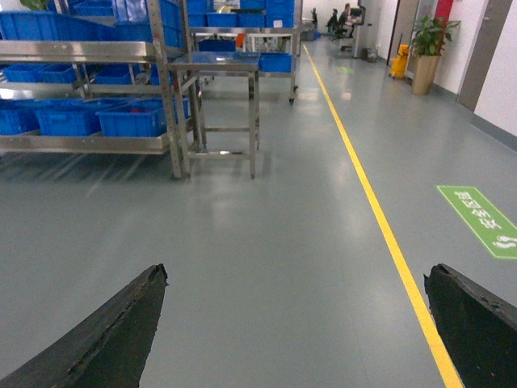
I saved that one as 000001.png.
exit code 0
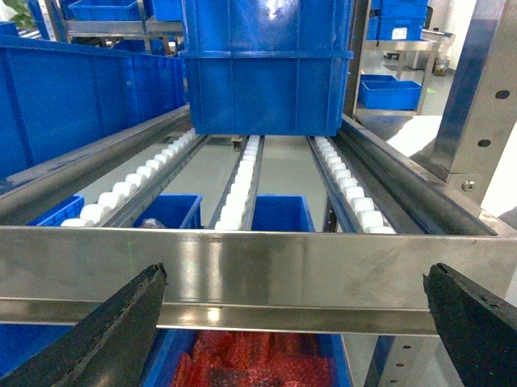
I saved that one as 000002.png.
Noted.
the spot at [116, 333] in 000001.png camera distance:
0.2 feet
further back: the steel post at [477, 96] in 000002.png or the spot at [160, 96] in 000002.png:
the spot at [160, 96] in 000002.png
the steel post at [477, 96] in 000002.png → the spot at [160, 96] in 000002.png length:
2.5 feet
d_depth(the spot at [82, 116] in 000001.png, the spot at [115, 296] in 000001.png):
6.5 feet
